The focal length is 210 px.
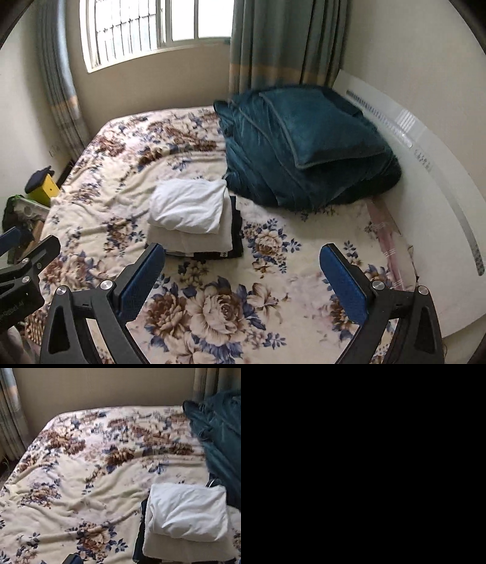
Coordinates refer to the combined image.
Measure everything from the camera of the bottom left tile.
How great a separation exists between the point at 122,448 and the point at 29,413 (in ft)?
3.89

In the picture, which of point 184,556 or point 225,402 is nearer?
point 184,556

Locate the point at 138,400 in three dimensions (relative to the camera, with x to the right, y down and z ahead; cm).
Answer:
(12.8, -54.3, 161.0)

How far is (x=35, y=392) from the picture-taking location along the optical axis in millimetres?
1617

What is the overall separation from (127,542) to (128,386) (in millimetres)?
1258

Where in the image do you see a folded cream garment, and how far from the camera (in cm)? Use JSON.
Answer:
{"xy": [185, 549], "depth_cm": 50.7}

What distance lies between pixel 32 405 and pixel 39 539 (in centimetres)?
139.9

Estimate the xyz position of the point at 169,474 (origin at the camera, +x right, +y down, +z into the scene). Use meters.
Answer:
(0.221, 0.037, 0.900)

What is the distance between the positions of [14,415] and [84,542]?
4.750 ft

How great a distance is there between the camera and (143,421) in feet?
4.21

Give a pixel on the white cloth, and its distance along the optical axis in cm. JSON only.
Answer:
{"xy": [188, 516], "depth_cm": 52.3}

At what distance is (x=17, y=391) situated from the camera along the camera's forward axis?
1549 mm

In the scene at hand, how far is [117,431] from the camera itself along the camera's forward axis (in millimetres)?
1229

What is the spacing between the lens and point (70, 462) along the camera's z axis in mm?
1053

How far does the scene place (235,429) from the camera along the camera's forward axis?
2.810 ft

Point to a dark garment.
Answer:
(140, 538)

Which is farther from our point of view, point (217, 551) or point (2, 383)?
point (2, 383)

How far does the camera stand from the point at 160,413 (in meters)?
1.36

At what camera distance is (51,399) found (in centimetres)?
165.3

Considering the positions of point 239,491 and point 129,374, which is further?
point 129,374
